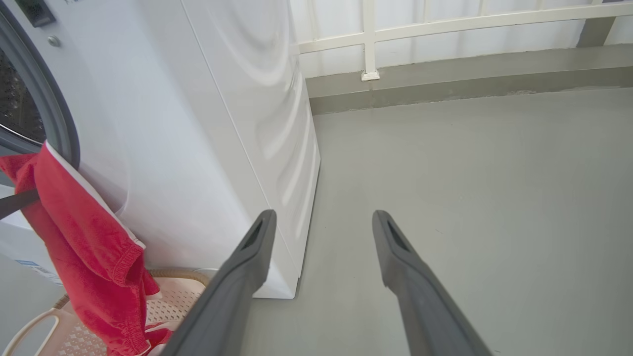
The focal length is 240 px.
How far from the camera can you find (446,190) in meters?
0.558

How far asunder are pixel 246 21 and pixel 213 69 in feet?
0.355

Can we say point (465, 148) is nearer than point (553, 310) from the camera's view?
No

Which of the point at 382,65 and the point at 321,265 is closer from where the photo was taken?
the point at 321,265

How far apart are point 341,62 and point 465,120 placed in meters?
0.539

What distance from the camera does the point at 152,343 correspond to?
33.5 cm

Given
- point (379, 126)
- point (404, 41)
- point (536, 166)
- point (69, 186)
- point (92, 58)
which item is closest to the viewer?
point (92, 58)

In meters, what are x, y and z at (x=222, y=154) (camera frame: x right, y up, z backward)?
(-0.089, 0.022, -0.232)

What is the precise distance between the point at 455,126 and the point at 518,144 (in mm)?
167

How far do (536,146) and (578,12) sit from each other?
0.594 meters

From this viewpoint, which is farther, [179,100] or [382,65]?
[382,65]

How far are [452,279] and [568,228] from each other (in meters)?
0.252

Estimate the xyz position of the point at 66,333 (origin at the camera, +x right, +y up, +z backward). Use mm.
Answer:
(-399, -249, -361)

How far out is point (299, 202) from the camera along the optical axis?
47.7cm

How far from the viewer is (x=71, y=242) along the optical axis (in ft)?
0.886

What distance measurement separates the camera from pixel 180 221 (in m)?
0.292

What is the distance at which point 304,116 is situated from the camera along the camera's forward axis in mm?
559

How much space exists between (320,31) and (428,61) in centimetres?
46.8

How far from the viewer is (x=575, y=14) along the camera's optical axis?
751mm

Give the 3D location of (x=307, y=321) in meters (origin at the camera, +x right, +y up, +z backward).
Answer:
(-0.013, -0.243, -0.407)

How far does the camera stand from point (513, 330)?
338 millimetres

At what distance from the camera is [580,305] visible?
33.9 centimetres

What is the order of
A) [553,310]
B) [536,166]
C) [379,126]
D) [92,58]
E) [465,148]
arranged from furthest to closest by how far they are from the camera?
[379,126] > [465,148] > [536,166] > [553,310] > [92,58]
